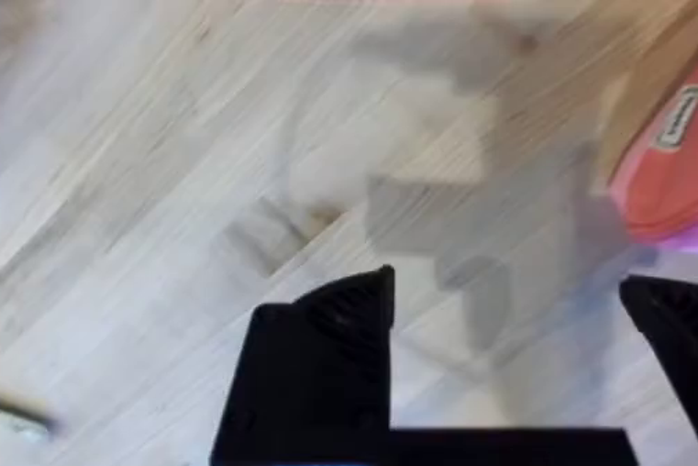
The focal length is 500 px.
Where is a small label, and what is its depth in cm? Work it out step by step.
Position in the image: (671, 137)
Edges: (665, 150), (695, 86)
Span in pixels = sqrt((695 - 665)^2 + (150 - 86)^2) = 71 px
Actual span ≈ 3.8 cm
Distance from the camera = focal length * actual span / span in pixels = 500 * 3.8 / 71 = 26.8 cm
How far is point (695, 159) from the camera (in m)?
0.251
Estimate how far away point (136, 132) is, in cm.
35.1
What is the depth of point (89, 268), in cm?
38.2
